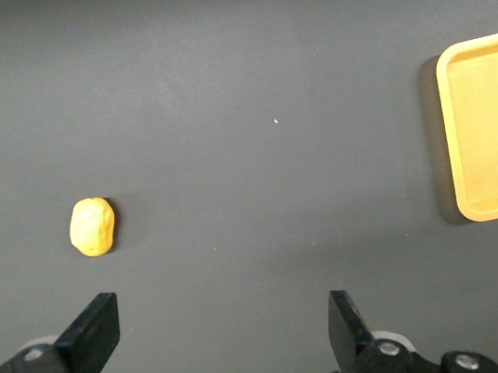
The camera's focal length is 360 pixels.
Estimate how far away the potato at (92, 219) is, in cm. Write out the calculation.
Physical size ≈ 9.2 cm
Edge pixels: (92, 198), (92, 256)
Size in pixels = 256 - 198 = 58 px
Distance from the camera = focal length · physical size / size in pixels = 360 · 9.2 / 58 = 57.1 cm
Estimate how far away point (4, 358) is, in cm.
62.8
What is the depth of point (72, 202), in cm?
58.3
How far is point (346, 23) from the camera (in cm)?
52.8
